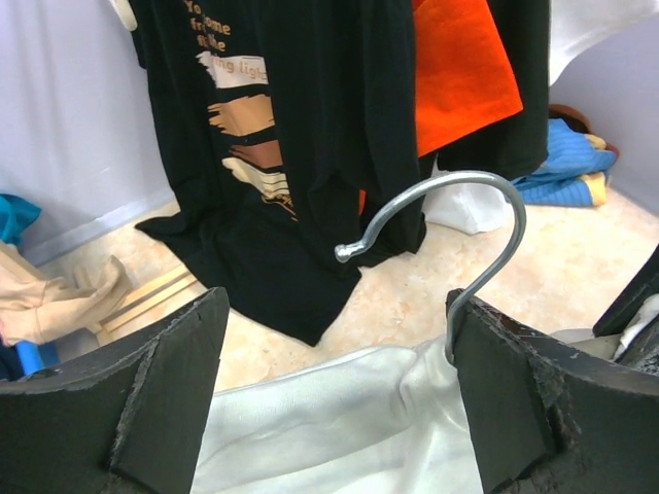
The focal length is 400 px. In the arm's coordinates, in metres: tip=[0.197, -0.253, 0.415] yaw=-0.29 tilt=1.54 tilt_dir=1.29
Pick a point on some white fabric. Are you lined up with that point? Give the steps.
White fabric: at (372, 421)
Where the gripper would land, going straight down: (366, 472)
Error right in the image ≈ 0.008 m
Error up in the image ≈ 0.050 m
Image right, in the arm's axes = (cos(yaw), sin(yaw)) = (cos(-0.29), sin(-0.29)) = (0.958, -0.286)
Image up, in the arm's axes = (-sin(yaw), cos(yaw)) = (0.286, 0.958)
Move = error right · image right + error up · image up = 0.008 · (0.958, -0.286) + 0.050 · (0.286, 0.958) = (0.022, 0.046) m
Goal = tip + move = (0.197, -0.253) + (0.022, 0.046) = (0.219, -0.207) m
Length of the move = √(0.022² + 0.046²) = 0.051 m
Lined up (within 0.02 m)? 0.051 ≥ 0.02, so no
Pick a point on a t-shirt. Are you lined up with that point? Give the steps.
T-shirt: at (282, 98)
Where the gripper would land, going straight down: (366, 472)
Error right in the image ≈ -0.065 m
Error up in the image ≈ 0.279 m
Image right, in the arm's axes = (cos(yaw), sin(yaw)) = (cos(-0.29), sin(-0.29)) = (0.958, -0.286)
Image up, in the arm's axes = (-sin(yaw), cos(yaw)) = (0.286, 0.958)
Move = error right · image right + error up · image up = -0.065 · (0.958, -0.286) + 0.279 · (0.286, 0.958) = (0.018, 0.286) m
Goal = tip + move = (0.197, -0.253) + (0.018, 0.286) = (0.215, 0.033) m
Length of the move = √(0.018² + 0.286²) = 0.287 m
Lined up (within 0.02 m)? 0.287 ≥ 0.02, so no
